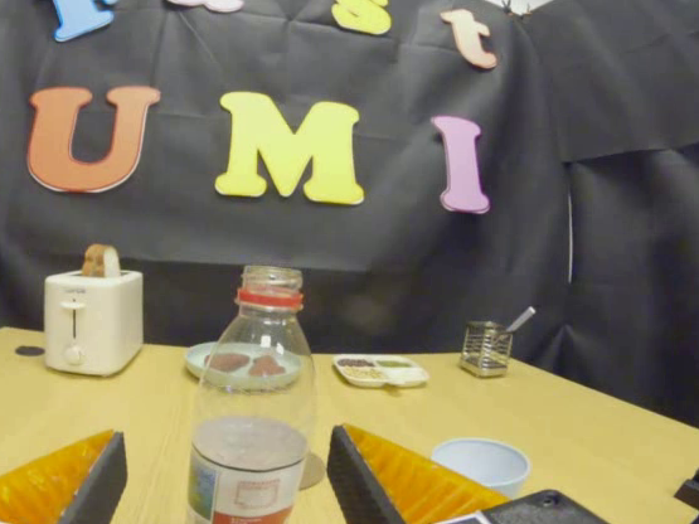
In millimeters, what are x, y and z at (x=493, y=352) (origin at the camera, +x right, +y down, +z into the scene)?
(288, 188, 752)

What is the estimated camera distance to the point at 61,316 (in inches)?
18.37

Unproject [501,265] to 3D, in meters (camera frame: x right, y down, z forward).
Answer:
(0.437, 0.005, 1.116)

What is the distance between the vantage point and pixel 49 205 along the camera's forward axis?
70.5 centimetres

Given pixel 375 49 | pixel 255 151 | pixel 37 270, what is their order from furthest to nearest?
pixel 375 49 > pixel 255 151 > pixel 37 270

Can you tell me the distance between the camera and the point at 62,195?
0.719 m

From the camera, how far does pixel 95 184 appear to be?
2.448 ft

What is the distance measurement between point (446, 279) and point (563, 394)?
1.623 ft

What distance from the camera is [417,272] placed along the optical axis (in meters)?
1.010

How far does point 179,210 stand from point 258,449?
76.5cm

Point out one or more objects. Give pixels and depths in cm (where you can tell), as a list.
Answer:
- plate (210,360)
- small tray (380,372): 66.6 cm
- round coaster (310,469)
- clear plastic bottle (246,442)
- white toaster (92,319): 48.5 cm
- wire basket (484,349)

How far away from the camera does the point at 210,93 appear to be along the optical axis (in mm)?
868

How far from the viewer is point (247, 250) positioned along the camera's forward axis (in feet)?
2.804

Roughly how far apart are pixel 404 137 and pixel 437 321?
537 millimetres

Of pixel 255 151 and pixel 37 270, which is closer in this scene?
pixel 37 270

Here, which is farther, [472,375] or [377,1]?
[377,1]

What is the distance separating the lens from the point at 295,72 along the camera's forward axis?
95.9 centimetres

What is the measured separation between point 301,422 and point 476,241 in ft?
3.299
